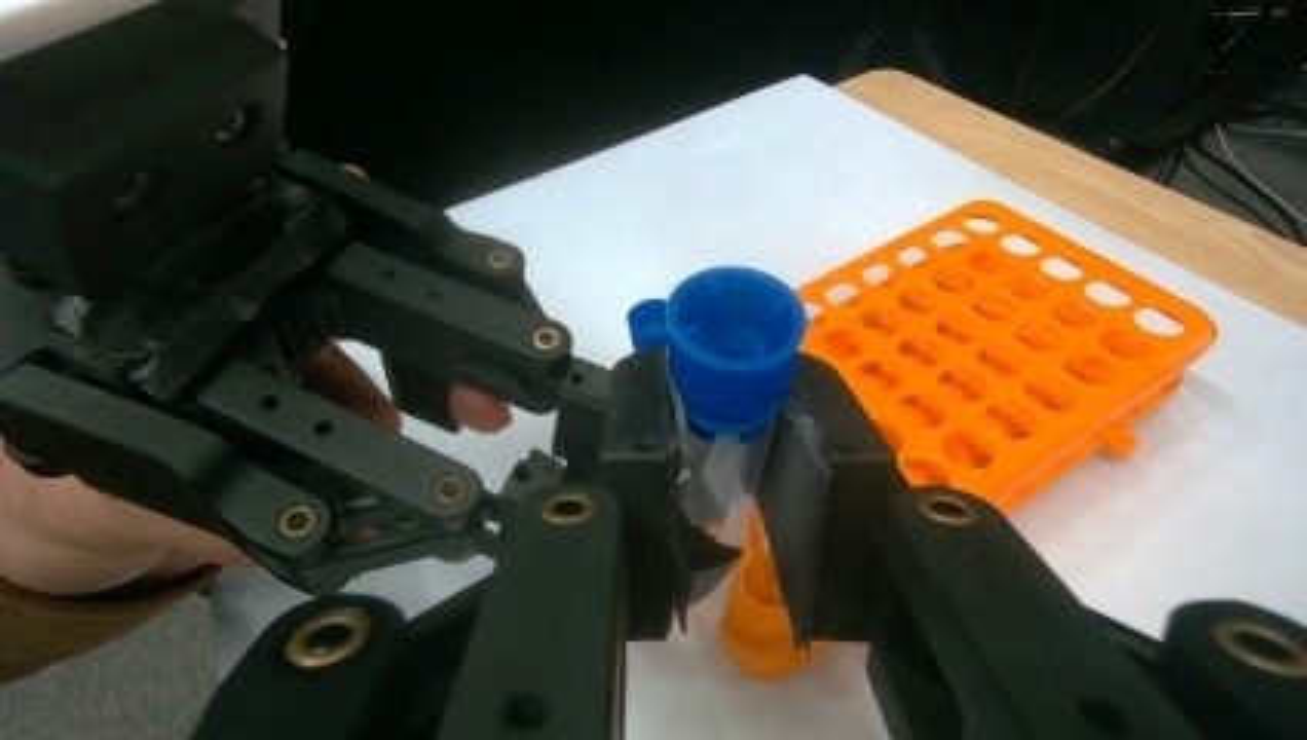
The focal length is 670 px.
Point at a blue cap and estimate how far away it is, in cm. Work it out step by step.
Pixel: (732, 322)
Endpoints: (688, 279), (775, 410)
Size in pixels = √((775 − 688)² + (410 − 279)²) = 157 px
True size ≈ 1.7 cm
Distance from the camera = focal length × true size ÷ size in pixels = 670 × 1.7 ÷ 157 = 7.3 cm
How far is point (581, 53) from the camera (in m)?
1.06
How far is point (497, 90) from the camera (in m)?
0.99
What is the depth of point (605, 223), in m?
0.44
